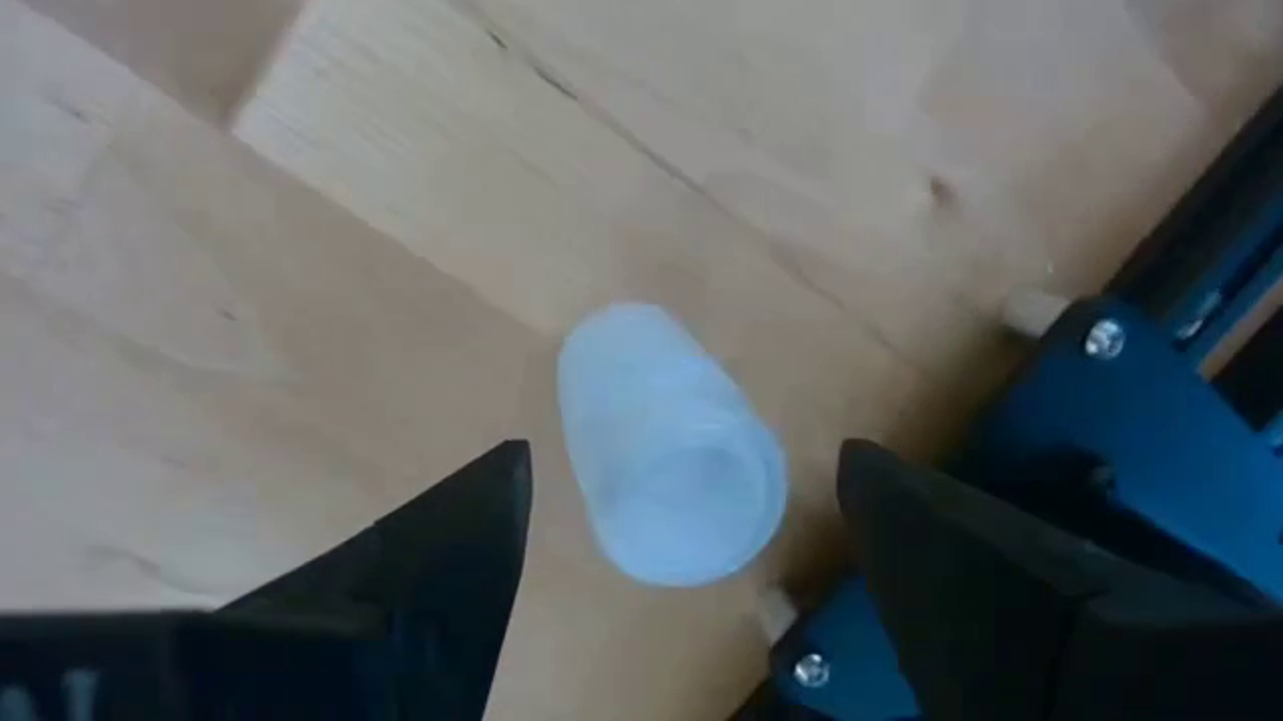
Judging by eye, the white bottle is 98 mm from the camera.
To fit around the white bottle, the fingers should spread 31 mm.
